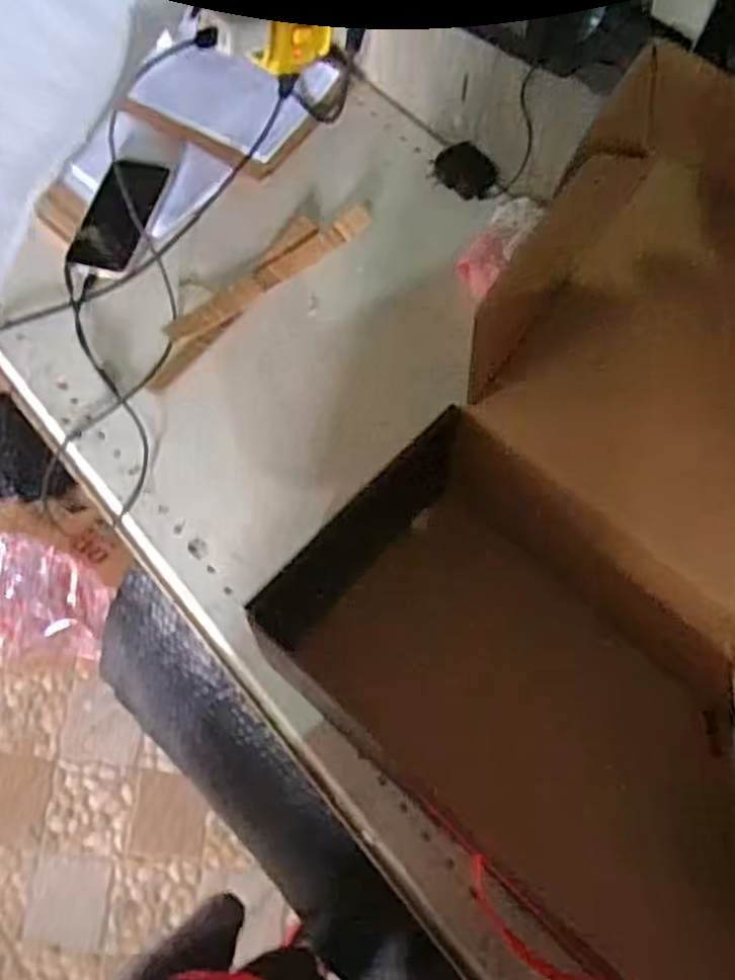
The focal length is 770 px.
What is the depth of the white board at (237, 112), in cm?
88.1
